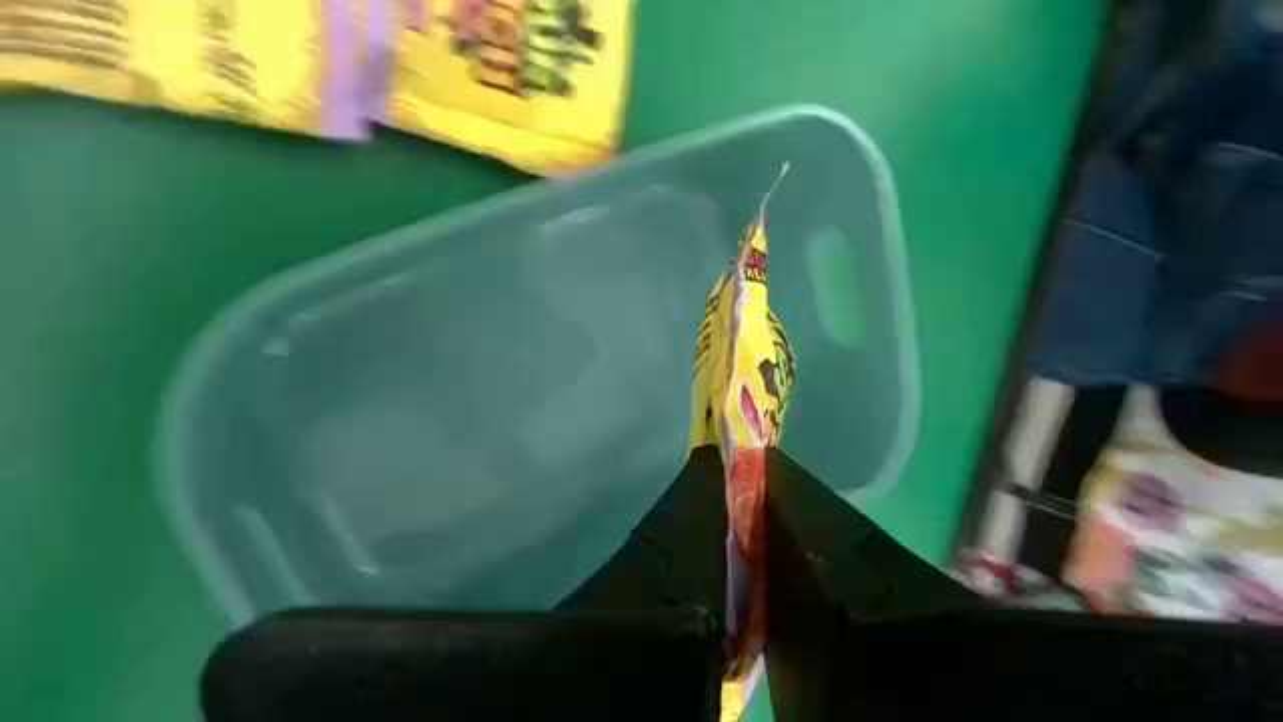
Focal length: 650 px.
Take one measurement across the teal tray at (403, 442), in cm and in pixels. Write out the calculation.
True size ≈ 25.1 cm
Opposite edges: (172, 520), (904, 270)
Size in the image = √((904 − 172)² + (520 − 270)²) = 774 px
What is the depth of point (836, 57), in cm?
22.2
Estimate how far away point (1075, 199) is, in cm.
32.0
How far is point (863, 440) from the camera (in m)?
0.27
